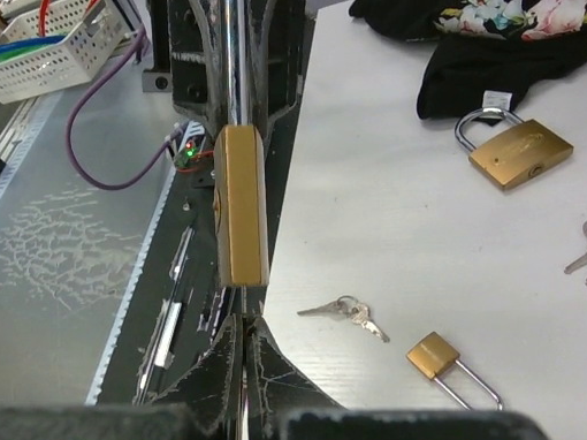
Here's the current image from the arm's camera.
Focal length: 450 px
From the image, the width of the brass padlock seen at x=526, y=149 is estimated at 7 cm.
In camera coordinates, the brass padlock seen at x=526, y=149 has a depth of 40 cm.
